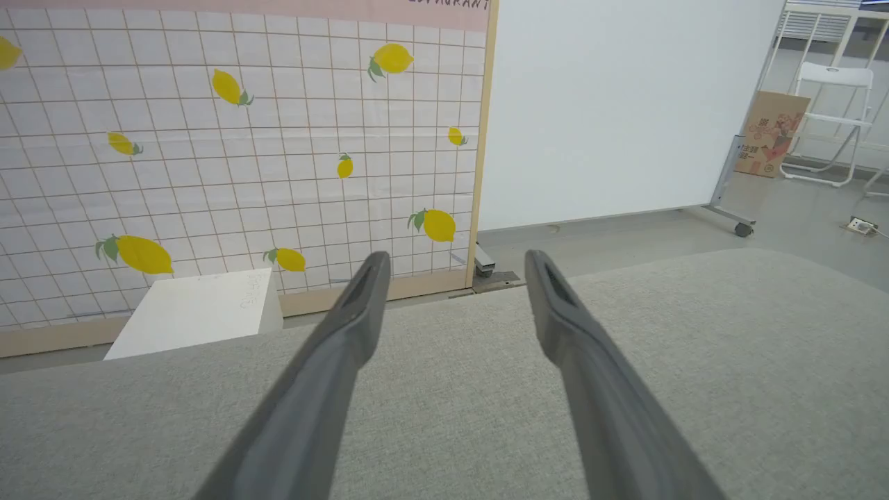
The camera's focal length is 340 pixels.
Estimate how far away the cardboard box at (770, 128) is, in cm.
192.0
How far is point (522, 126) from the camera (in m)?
0.968
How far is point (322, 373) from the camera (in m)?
0.069
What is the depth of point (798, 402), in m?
0.209
